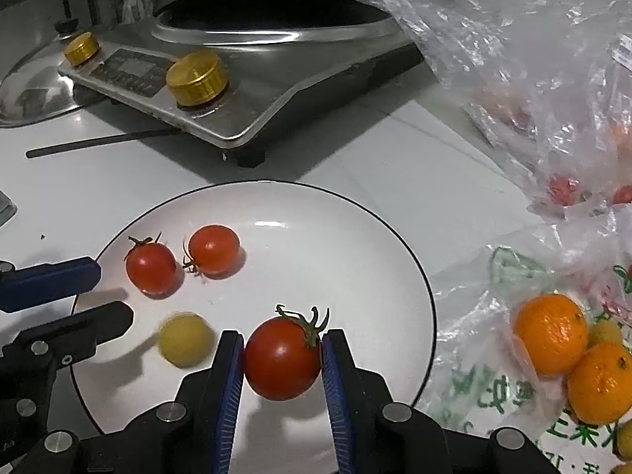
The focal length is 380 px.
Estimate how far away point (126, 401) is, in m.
0.159
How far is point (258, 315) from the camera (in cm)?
19.7
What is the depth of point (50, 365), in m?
0.114
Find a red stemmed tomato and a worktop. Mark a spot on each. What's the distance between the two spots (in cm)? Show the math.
Red stemmed tomato: at (282, 359), depth ≈ 11.1 cm
Worktop: at (379, 147), depth ≈ 31.8 cm
Difference across the image ≈ 14.6 cm
Depth difference = 31.8 - 11.1 = 20.7 cm
Total distance = √(difference across the image² + depth difference²) = √(14.6² + 20.7²) = 25.3 cm
